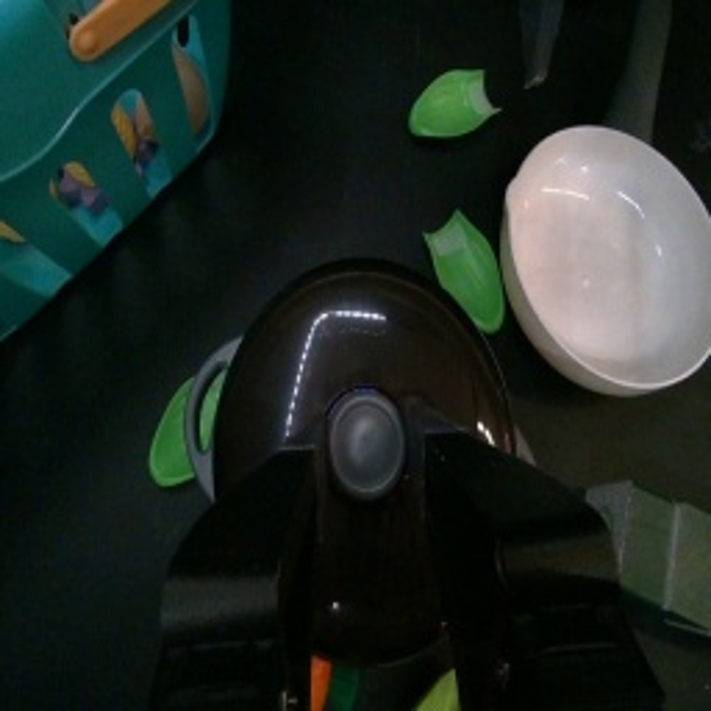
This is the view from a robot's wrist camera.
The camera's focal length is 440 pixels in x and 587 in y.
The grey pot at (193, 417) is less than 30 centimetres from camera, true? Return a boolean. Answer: true
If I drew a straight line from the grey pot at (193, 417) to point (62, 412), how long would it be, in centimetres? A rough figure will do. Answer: ~9 centimetres
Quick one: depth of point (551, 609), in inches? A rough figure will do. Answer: About 3 inches from the camera.
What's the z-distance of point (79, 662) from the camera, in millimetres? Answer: That's 196 millimetres.
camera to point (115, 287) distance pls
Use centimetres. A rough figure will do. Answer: Its depth is about 23 centimetres.
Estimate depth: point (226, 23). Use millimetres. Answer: Its depth is about 210 millimetres.
